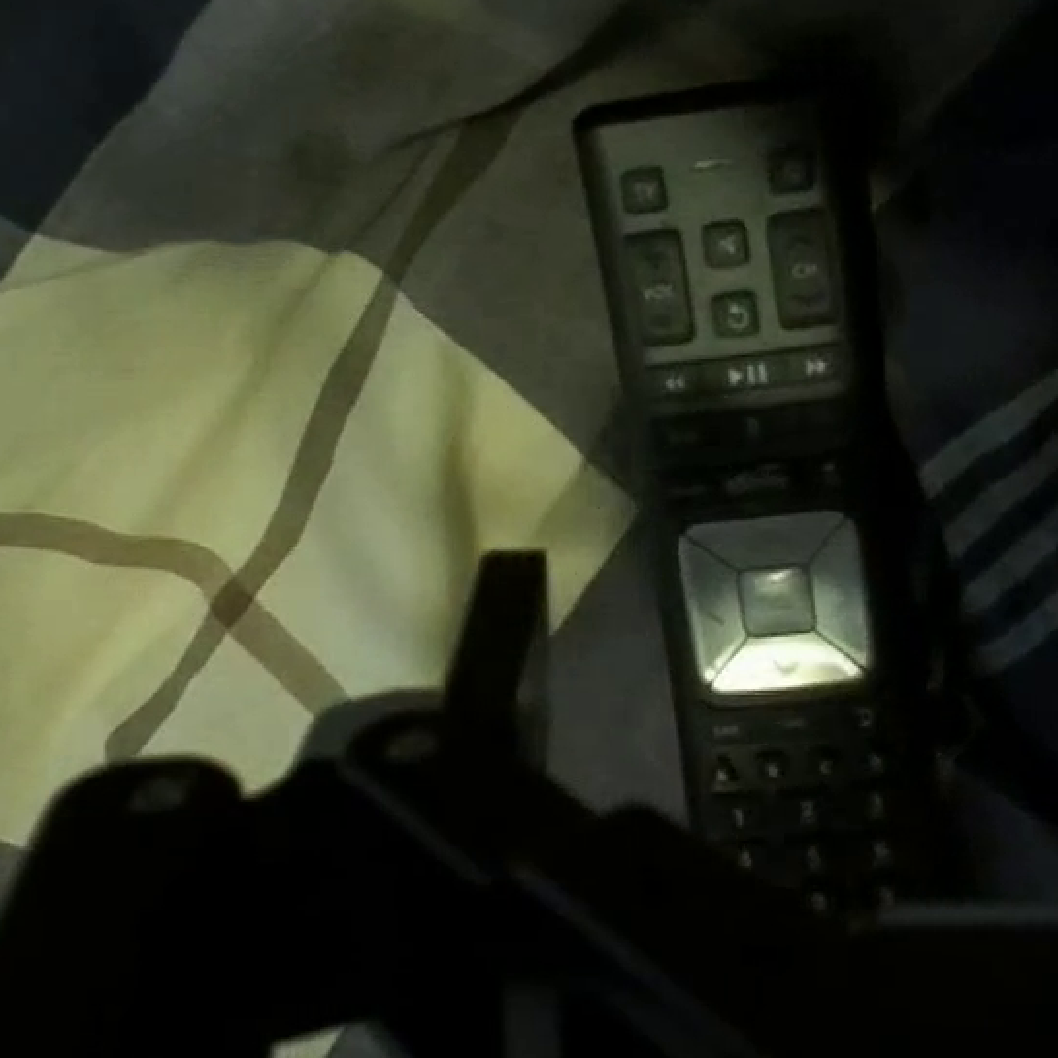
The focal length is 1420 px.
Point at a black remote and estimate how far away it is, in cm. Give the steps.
Location: (727, 187)
Endpoints: (654, 522), (908, 480)
Size in pixels = √((908 - 654)² + (522 - 480)²) = 257 px
Physical size ≈ 4.7 cm
Distance from the camera = focal length · physical size / size in pixels = 1420 · 4.7 / 257 = 26.0 cm
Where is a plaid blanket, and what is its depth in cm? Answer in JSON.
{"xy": [28, 35], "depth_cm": 22.9}
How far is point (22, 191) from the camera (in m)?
0.24
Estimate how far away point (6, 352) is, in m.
0.26
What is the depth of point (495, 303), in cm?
26.7
